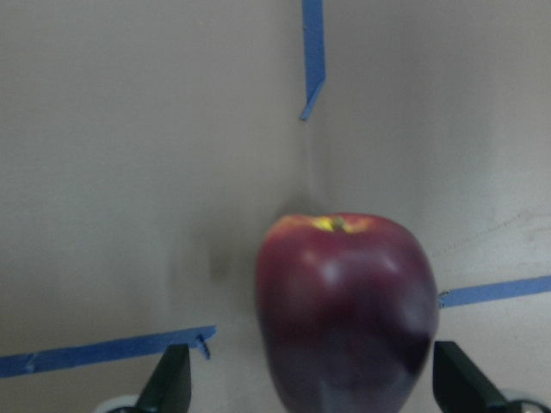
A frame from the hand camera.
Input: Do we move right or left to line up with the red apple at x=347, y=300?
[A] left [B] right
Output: [B] right
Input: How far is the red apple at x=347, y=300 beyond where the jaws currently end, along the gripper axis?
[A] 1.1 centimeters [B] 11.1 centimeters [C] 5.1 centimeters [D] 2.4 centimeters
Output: [A] 1.1 centimeters
